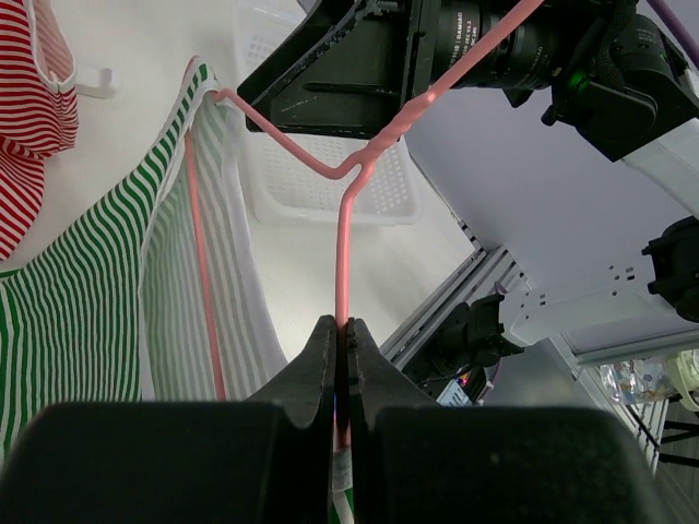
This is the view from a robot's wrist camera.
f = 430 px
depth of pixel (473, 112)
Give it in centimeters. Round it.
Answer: Approximately 81 centimeters.
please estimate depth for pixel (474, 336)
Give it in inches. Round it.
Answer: Looks like 24 inches.
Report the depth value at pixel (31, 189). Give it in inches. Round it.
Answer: Looks like 18 inches.
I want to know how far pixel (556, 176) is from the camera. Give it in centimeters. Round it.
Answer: That's 77 centimeters.
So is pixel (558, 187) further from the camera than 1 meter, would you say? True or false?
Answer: false
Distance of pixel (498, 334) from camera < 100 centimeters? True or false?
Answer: true
